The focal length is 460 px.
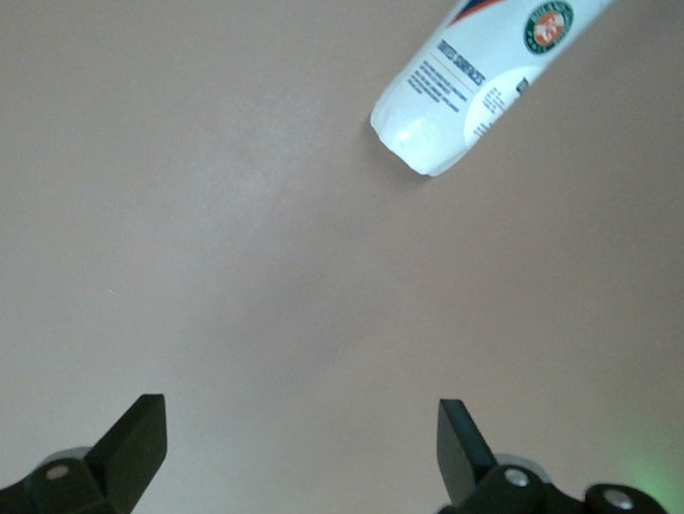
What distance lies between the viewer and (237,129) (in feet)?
1.314

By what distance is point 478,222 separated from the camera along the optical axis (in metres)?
0.411

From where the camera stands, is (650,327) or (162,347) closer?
(650,327)

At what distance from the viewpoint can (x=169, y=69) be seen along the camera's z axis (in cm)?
38.4

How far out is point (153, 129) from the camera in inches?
16.18

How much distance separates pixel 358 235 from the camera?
433 mm

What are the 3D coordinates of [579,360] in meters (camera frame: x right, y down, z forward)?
(0.237, 0.103, 0.465)

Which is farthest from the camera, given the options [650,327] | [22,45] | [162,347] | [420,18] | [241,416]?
[241,416]

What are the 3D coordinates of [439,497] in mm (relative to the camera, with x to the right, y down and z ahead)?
(123, 306, 590)

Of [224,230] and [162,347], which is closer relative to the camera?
[224,230]

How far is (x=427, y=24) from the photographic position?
34.4 centimetres

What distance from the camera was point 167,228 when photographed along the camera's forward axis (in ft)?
1.498

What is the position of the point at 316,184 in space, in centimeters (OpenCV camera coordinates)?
(-2.3, -6.5, 41.5)

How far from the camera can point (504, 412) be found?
0.509 meters

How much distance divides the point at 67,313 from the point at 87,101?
0.839ft

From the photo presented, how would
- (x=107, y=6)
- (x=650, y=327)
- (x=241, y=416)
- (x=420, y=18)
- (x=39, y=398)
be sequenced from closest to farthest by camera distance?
(x=420, y=18) → (x=107, y=6) → (x=650, y=327) → (x=241, y=416) → (x=39, y=398)

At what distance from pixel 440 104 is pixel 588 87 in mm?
135

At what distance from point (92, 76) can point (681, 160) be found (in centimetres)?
49.4

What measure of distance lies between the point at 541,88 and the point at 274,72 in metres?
0.211

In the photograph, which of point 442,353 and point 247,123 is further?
point 442,353

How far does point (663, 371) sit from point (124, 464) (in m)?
0.506

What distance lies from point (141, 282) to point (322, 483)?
0.350 m

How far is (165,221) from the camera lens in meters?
0.453
